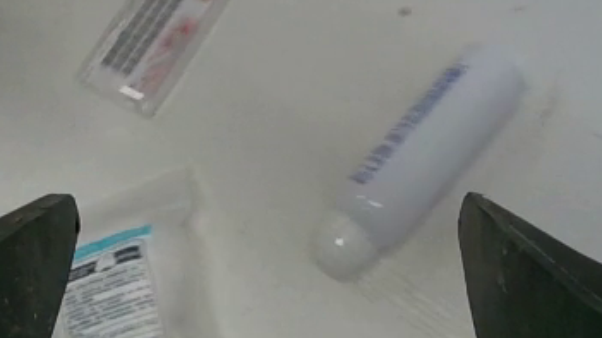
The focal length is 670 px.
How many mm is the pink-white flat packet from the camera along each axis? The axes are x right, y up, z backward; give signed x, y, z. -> (-98, 79, -488)
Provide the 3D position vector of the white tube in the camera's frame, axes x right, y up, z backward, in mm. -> (74, -13, -388)
